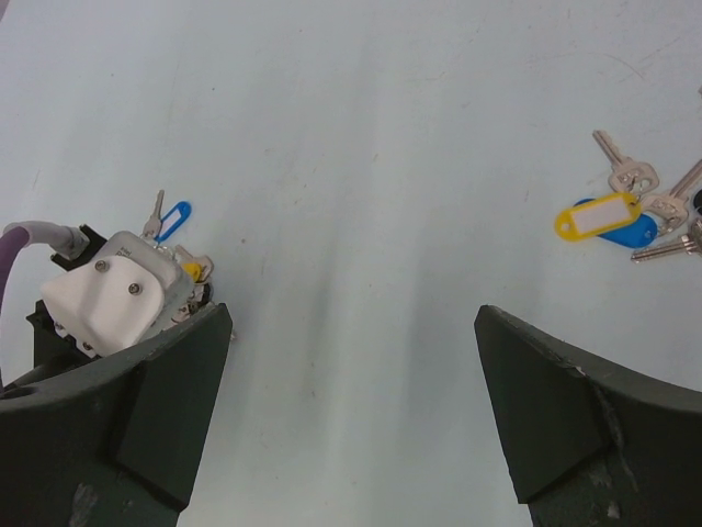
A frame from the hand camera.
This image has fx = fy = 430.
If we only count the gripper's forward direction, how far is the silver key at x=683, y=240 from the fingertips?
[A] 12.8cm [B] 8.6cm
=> B
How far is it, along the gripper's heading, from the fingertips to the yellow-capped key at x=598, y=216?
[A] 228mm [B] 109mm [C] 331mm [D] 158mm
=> B
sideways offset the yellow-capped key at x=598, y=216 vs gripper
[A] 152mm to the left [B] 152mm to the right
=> B
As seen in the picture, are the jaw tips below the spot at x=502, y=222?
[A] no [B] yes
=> B
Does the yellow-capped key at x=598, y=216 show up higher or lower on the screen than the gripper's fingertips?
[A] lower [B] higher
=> B
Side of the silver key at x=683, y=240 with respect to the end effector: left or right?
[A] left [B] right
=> B
